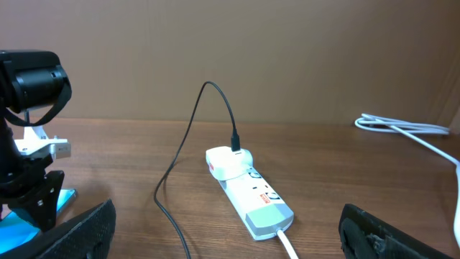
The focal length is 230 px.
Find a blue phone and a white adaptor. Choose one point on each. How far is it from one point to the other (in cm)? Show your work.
Blue phone: at (18, 231), depth ≈ 30.8 cm
White adaptor: at (264, 211), depth ≈ 31.5 cm
Gap across the image ≈ 32.9 cm
Depth gap = 31.5 - 30.8 = 0.7 cm
Total distance = √(gap across the image² + depth gap²) = √(32.9² + 0.7²) = 32.9 cm
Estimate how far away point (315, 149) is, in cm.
51.8
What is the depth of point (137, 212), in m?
0.345
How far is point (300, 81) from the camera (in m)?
0.597
